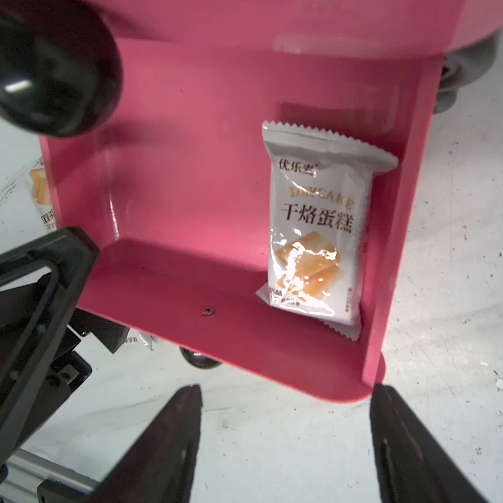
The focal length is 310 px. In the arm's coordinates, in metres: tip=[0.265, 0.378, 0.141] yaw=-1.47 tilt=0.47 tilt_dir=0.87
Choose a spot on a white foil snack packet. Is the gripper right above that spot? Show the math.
White foil snack packet: pixel (326, 166)
Where the gripper would land: (331, 325)
Gap right in the picture ≈ -0.001 m
Gap up in the picture ≈ 0.069 m
Picture right, in the arm's axes = (cos(yaw), sin(yaw)) = (cos(-1.47), sin(-1.47)) = (0.101, -0.995)
Picture up, in the arm's axes = (-sin(yaw), cos(yaw)) = (0.995, 0.101)
Move = gap right * picture right + gap up * picture up = -0.001 * (0.101, -0.995) + 0.069 * (0.995, 0.101) = (0.069, 0.008) m
New position = tip + move = (0.265, 0.378) + (0.069, 0.008) = (0.334, 0.386) m
Distance to move = sqrt(0.069^2 + 0.008^2) = 0.069 m
Lined up (within 0.02 m)? 0.069 >= 0.02, so no
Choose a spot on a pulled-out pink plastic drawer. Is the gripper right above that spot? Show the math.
Pulled-out pink plastic drawer: pixel (160, 183)
Where the gripper would land: (331, 325)
Gap right in the picture ≈ -0.103 m
Gap up in the picture ≈ 0.063 m
Picture right, in the arm's axes = (cos(yaw), sin(yaw)) = (cos(-1.47), sin(-1.47)) = (0.101, -0.995)
Picture up, in the arm's axes = (-sin(yaw), cos(yaw)) = (0.995, 0.101)
Move = gap right * picture right + gap up * picture up = -0.103 * (0.101, -0.995) + 0.063 * (0.995, 0.101) = (0.052, 0.109) m
New position = tip + move = (0.265, 0.378) + (0.052, 0.109) = (0.317, 0.487) m
Distance to move = sqrt(0.052^2 + 0.109^2) = 0.121 m
Lined up (within 0.02 m)? 0.121 >= 0.02, so no
